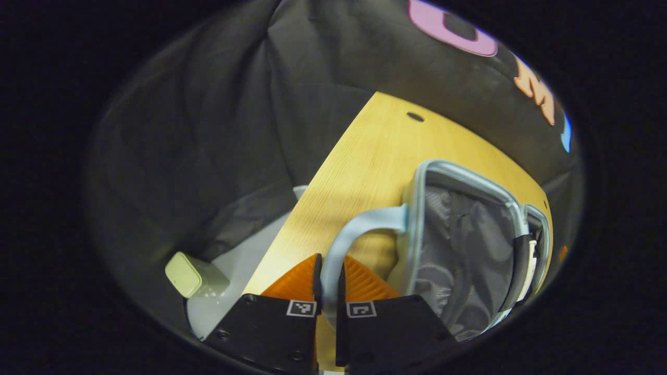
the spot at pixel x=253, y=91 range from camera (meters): 0.383
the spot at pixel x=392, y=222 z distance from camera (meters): 0.152
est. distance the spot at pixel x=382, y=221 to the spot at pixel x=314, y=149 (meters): 0.653
